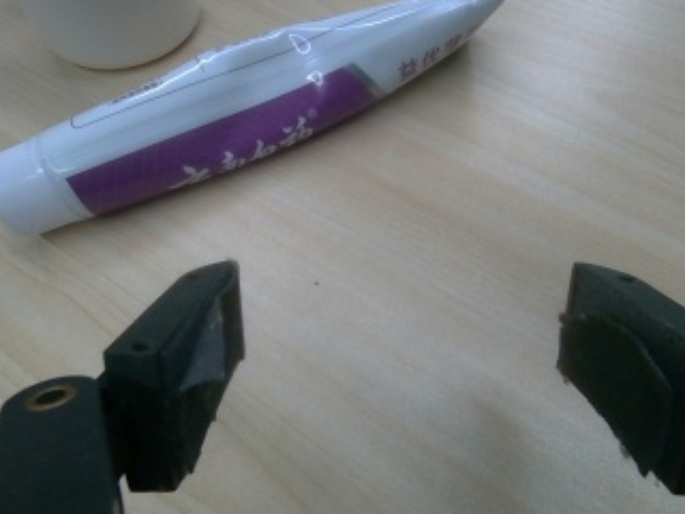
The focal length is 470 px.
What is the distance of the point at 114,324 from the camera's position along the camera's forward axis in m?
0.149

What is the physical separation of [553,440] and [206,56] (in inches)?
6.30

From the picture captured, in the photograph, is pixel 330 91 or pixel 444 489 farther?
pixel 330 91

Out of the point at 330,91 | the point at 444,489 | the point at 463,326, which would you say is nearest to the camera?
the point at 444,489

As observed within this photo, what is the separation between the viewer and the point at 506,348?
5.49 inches

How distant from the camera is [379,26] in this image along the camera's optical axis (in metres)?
0.164

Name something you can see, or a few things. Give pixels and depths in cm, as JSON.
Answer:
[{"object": "white mug", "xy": [114, 22], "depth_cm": 19.0}]

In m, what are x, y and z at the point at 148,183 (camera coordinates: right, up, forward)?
(-0.065, 0.025, 0.157)

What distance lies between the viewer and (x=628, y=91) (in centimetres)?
19.0

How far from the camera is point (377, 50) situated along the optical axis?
0.164 m

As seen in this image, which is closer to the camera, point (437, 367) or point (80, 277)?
point (437, 367)

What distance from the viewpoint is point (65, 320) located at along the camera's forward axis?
150 millimetres

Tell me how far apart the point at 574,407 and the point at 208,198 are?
0.139m

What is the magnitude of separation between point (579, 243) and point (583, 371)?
0.079 meters

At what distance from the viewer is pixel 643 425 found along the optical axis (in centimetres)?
7.3

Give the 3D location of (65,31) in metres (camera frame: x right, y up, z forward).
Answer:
(-0.113, 0.093, 0.193)

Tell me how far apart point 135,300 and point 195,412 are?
0.297ft

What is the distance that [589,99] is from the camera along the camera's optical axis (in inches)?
7.40
